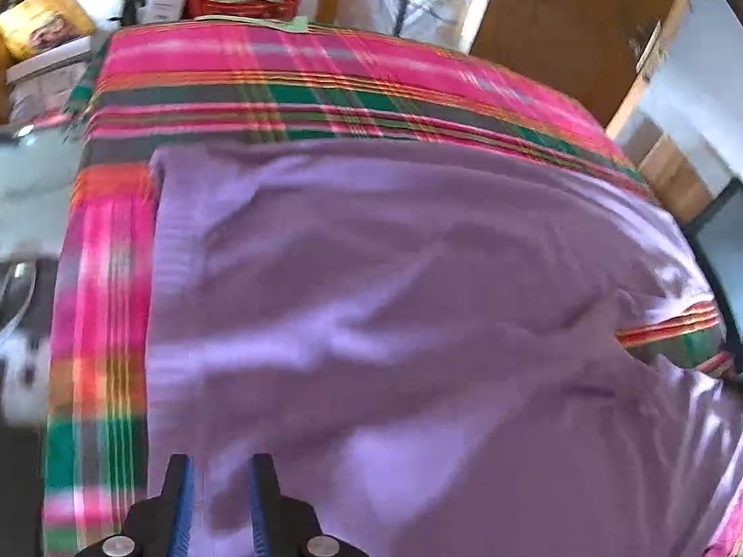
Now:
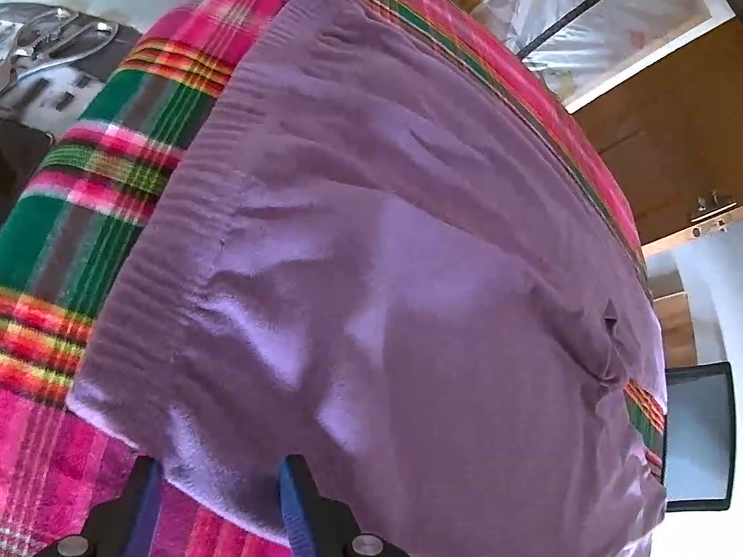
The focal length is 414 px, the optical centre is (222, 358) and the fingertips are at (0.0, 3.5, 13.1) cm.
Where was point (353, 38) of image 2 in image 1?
[242, 209]
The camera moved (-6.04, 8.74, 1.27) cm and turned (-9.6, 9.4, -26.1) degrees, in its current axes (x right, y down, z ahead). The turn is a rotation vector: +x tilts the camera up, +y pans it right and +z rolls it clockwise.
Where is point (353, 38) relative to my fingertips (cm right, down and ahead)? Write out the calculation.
In image 1: (242, 209)
Lens distortion: too large to triangulate
Estimated depth ≈ 18.4 cm
Right of the camera ≈ 7.9 cm
Down from the camera ≈ -19.2 cm
Offset = (right, down, depth) − fingertips = (7.9, -19.2, 18.4) − (0.0, 3.5, 13.1) = (7.9, -22.7, 5.3) cm
Would the fingertips close on that exact spot? no
